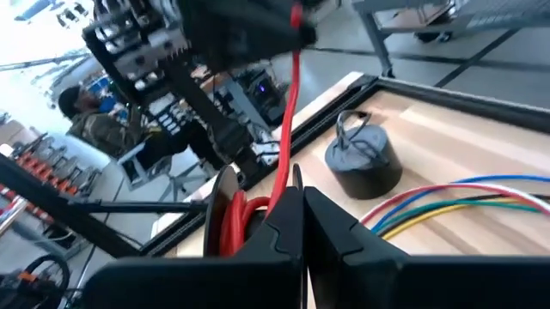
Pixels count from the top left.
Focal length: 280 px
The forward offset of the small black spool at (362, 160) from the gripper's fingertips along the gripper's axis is 288 mm.
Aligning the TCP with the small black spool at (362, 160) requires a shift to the right.
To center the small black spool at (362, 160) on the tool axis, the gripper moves 120 mm right and 100 mm down.
